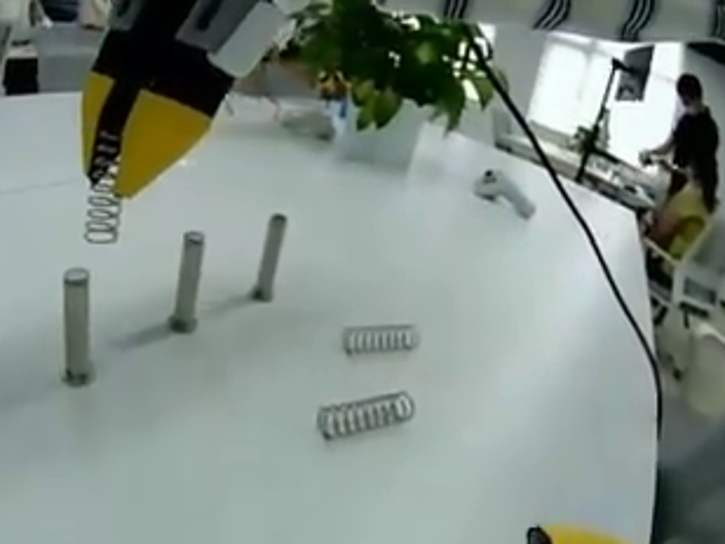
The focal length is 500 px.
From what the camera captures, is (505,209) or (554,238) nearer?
(554,238)

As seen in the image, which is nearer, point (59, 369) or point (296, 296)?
point (59, 369)

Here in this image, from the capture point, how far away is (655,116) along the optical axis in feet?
13.049

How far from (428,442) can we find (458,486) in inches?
1.27

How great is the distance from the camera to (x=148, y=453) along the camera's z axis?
18.7cm

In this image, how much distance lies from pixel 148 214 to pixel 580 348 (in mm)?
412

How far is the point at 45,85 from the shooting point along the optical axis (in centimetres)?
187.9

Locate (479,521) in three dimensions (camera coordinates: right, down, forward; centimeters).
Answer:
(6.0, 11.4, 20.9)

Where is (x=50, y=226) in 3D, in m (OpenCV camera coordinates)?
(-0.252, -0.041, 0.347)

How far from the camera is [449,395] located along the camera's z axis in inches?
11.69

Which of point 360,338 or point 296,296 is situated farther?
point 296,296

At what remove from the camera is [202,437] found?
20.6 cm

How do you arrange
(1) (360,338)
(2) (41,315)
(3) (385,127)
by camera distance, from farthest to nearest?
(3) (385,127)
(1) (360,338)
(2) (41,315)

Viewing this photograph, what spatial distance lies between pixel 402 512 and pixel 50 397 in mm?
172

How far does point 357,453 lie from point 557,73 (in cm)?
556.5

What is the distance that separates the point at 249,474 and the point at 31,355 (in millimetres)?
132

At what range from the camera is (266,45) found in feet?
0.577

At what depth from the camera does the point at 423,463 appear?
0.236 metres

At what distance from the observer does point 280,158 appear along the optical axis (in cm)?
74.2

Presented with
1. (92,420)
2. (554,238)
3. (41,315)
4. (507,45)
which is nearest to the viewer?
(92,420)

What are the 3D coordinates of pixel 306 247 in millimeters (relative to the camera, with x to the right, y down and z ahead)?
(-50, -22, 442)

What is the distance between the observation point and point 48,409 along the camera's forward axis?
0.612 ft

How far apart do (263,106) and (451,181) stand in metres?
0.614
